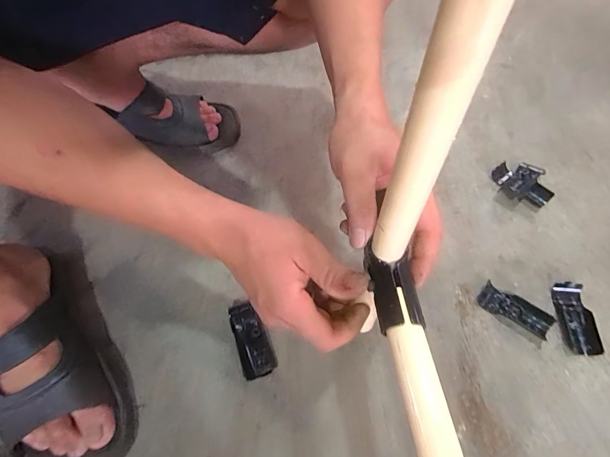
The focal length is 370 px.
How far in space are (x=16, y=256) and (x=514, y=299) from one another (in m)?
0.570

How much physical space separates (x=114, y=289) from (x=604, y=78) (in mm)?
862

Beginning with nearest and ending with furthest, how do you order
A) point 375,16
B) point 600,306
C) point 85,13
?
point 375,16 < point 85,13 < point 600,306

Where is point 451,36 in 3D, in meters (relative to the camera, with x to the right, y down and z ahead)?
(0.059, -0.078, 0.152)

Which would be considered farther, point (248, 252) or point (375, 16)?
point (375, 16)

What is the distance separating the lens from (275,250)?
0.288 meters

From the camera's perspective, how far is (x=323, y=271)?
28.5 centimetres

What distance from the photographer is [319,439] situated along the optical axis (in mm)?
381

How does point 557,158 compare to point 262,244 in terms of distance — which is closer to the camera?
point 262,244

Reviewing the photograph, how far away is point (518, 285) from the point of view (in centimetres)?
45.9

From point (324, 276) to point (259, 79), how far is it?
1.714ft

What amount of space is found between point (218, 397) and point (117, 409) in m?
0.102

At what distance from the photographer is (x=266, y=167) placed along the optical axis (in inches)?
22.61

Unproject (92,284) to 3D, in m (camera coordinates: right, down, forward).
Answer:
(-0.270, 0.071, 0.477)

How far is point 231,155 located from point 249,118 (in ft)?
0.273

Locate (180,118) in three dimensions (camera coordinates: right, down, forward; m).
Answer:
(-0.192, -0.170, 0.576)

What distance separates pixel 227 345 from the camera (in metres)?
0.432

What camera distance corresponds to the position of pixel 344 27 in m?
0.327

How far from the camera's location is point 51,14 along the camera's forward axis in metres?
0.377

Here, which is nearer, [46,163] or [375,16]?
[46,163]

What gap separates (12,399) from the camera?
0.372 meters

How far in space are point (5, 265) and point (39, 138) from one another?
0.184 m

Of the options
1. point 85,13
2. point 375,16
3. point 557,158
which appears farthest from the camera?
point 557,158
